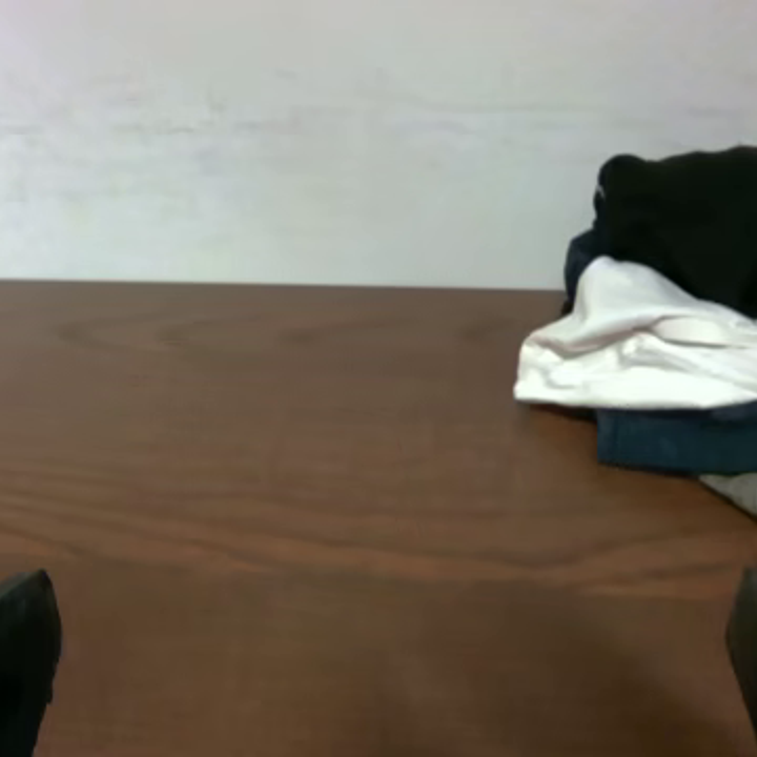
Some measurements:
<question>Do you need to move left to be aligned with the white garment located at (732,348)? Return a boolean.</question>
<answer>False</answer>
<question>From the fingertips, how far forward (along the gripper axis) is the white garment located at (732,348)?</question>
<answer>Estimated 0.270 m.</answer>
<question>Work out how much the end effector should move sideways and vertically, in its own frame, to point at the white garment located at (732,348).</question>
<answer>The gripper should go 0.184 m right and 0.068 m down.</answer>
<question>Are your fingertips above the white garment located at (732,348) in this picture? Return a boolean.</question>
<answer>False.</answer>
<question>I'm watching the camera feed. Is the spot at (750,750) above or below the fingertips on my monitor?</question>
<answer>In the image, the spot at (750,750) is below the fingertips.</answer>
